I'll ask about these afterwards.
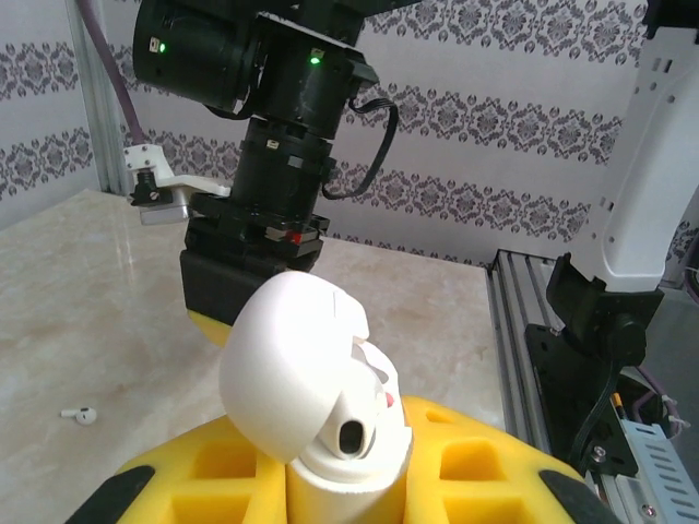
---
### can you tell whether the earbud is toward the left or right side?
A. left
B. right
A

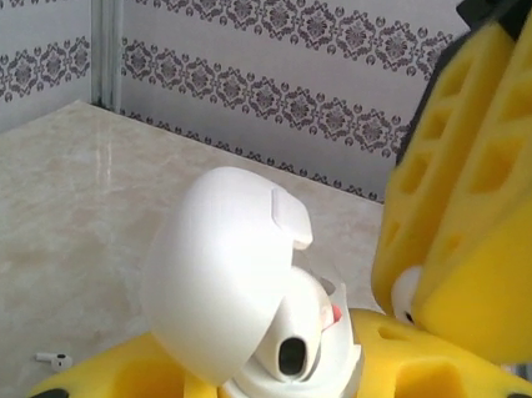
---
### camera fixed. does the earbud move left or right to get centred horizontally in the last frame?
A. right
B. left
A

